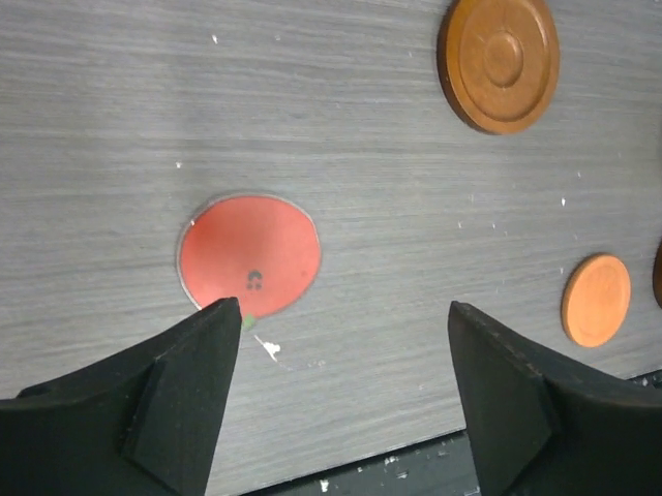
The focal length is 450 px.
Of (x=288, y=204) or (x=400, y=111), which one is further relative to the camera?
(x=400, y=111)

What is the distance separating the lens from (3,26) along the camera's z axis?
21.5cm

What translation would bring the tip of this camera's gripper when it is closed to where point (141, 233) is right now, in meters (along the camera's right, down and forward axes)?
(-0.109, -0.027, 0.103)

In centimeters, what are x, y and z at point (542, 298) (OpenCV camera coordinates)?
(18.8, 4.5, 38.8)

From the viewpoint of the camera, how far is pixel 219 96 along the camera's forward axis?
258 mm

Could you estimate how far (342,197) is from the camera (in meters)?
0.30

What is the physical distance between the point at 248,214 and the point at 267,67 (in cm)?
8.8

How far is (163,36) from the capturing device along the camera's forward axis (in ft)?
0.79

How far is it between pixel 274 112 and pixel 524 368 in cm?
22.7

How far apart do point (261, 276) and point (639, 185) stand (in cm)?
38.0

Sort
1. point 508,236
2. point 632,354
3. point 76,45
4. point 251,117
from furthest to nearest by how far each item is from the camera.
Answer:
1. point 632,354
2. point 508,236
3. point 251,117
4. point 76,45

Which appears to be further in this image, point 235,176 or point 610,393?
point 235,176

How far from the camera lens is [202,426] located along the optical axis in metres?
0.11

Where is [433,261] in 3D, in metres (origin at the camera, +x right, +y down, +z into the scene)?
(0.078, 0.011, 0.335)

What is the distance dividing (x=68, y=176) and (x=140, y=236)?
1.80 inches

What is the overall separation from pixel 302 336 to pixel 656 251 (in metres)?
0.39

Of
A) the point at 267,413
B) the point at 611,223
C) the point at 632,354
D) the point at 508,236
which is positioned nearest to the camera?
the point at 267,413

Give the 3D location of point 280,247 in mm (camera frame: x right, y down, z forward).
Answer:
(-31, 0, 284)

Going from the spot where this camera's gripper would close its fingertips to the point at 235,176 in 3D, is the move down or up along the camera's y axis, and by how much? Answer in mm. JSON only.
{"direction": "up", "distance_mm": 61}

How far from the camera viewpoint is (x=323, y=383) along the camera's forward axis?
31.3 centimetres

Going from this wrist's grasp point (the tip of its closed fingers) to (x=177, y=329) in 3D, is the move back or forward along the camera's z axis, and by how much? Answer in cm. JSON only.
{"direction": "back", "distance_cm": 4.0}

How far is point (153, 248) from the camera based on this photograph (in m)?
0.26

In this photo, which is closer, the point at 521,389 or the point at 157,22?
the point at 521,389

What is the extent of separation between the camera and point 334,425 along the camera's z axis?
0.32m

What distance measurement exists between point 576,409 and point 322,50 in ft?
0.86

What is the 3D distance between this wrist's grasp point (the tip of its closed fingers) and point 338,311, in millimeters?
162

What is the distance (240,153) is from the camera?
10.52 inches
